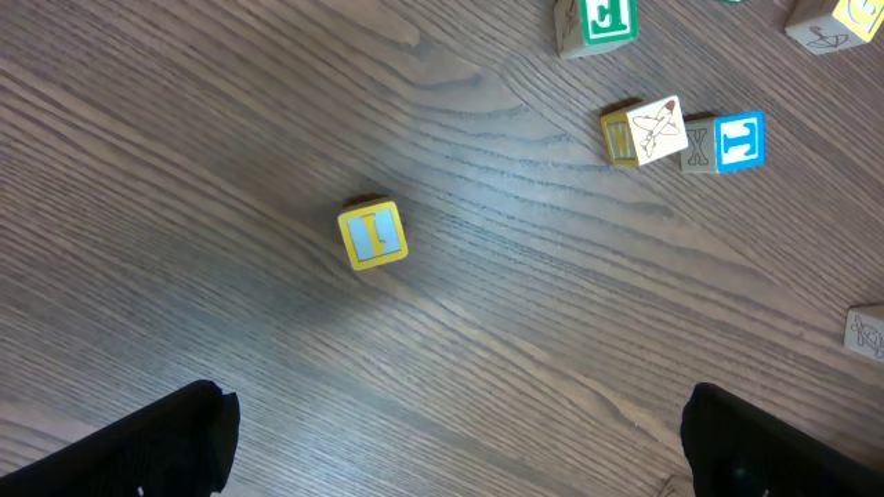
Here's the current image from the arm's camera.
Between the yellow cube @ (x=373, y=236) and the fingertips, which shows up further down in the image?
The fingertips are further down in the image.

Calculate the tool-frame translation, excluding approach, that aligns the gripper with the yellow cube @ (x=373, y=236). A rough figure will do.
Move 3 cm left and 2 cm down.

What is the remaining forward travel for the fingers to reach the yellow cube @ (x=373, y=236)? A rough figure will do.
Around 13 cm forward.

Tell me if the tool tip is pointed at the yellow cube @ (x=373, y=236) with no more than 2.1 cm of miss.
no

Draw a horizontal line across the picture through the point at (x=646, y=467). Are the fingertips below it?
No.

